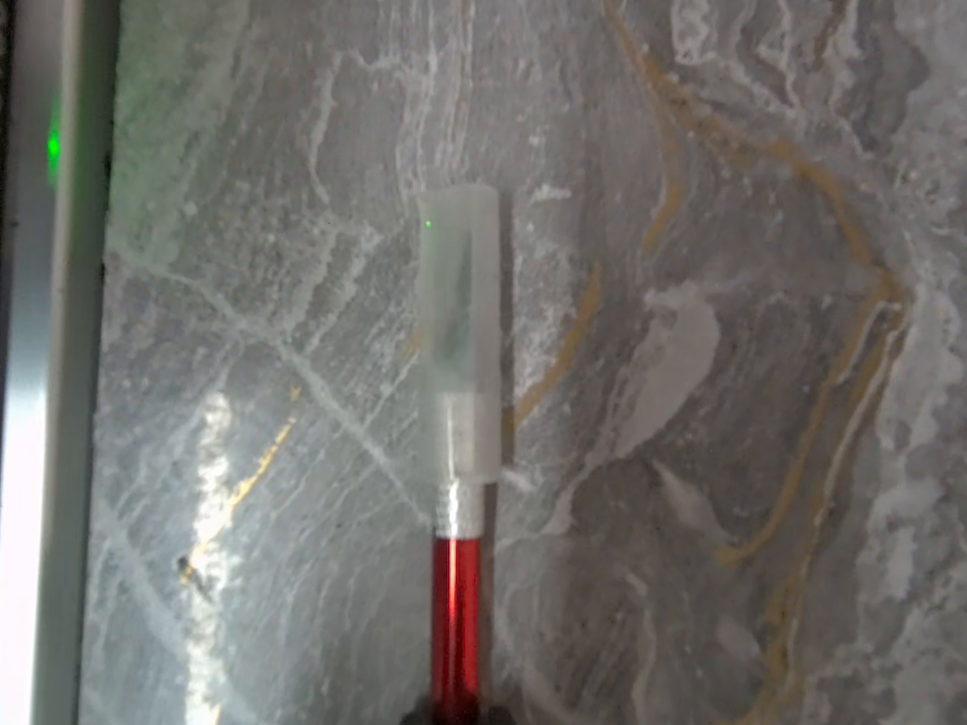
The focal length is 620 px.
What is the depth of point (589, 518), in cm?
9.9
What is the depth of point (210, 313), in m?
0.10
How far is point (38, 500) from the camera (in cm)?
9.4
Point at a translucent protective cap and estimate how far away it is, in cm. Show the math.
Position in the image: (461, 212)
Endpoints: (419, 333), (499, 333)
Apparent size = 499 - 419 = 80 px
Physical size ~ 1.3 cm
Distance = focal length * physical size / apparent size = 620 * 1.3 / 80 = 10.1 cm
